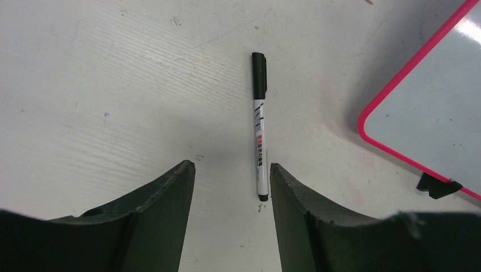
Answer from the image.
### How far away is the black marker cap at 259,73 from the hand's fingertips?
108 mm

